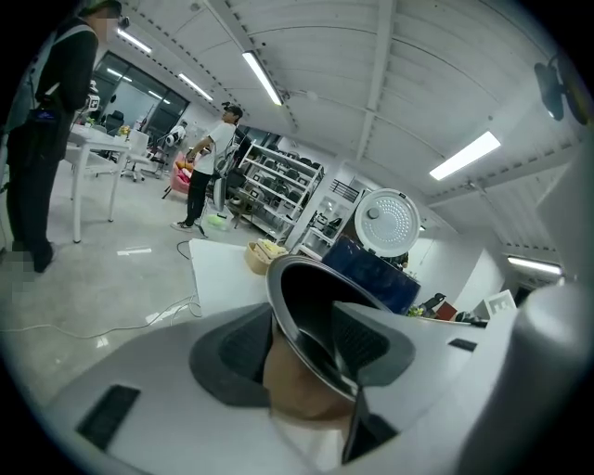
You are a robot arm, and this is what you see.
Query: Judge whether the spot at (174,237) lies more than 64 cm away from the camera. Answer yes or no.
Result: yes
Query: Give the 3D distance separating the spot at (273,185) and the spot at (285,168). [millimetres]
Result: 554 mm
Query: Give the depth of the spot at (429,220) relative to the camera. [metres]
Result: 3.418 m
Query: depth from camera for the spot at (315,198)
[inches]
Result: 126.9 in
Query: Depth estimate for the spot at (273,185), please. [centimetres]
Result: 309.4 cm
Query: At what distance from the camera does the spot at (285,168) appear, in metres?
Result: 3.211 m
